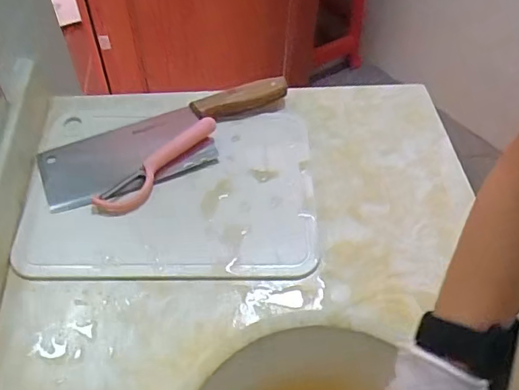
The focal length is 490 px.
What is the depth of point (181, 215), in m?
0.519
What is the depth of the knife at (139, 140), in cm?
53.9
